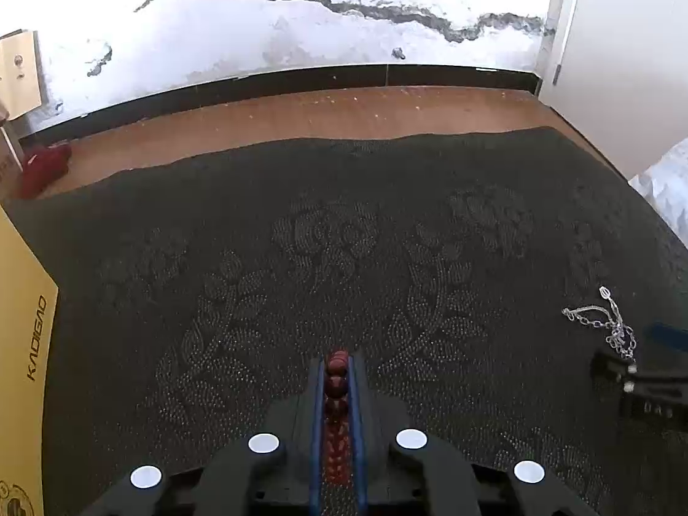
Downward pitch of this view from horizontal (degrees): 49
